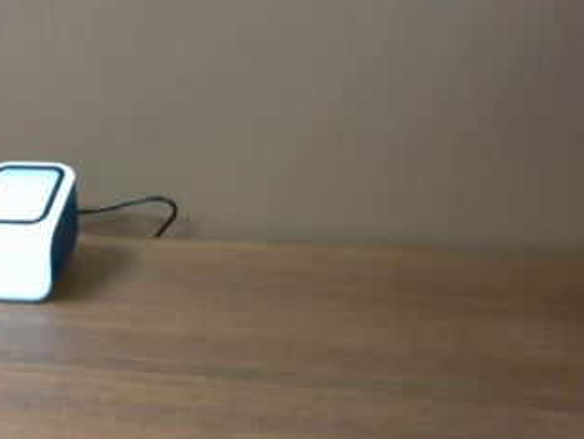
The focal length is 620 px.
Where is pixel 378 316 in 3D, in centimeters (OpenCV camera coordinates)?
(6.8, 7.9, 50.7)

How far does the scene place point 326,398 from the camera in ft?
1.33

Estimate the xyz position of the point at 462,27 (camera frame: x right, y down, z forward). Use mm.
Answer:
(143, -165, 573)

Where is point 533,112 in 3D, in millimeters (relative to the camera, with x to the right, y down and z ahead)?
(214, -95, 604)

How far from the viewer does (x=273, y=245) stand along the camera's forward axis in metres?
0.62

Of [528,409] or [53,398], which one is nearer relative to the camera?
[53,398]

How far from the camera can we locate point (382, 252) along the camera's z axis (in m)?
0.62

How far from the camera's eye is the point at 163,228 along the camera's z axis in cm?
63.9

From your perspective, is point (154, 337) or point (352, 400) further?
point (154, 337)

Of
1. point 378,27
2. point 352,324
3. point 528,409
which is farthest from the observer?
point 378,27

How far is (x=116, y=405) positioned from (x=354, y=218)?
0.34m

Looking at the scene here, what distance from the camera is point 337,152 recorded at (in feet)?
2.01

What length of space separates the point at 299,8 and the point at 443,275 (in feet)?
0.89

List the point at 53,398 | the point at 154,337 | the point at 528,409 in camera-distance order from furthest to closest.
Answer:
1. the point at 154,337
2. the point at 528,409
3. the point at 53,398

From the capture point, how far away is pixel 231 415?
1.249ft

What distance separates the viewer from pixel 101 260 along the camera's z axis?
572 millimetres

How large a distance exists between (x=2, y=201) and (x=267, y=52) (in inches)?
10.76

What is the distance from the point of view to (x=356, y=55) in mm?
578

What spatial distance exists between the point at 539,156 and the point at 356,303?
0.775 ft

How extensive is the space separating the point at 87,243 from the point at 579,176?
0.48 meters

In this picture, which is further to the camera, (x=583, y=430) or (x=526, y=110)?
(x=526, y=110)

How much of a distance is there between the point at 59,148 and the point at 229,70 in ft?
0.62

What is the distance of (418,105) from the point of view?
0.60 metres
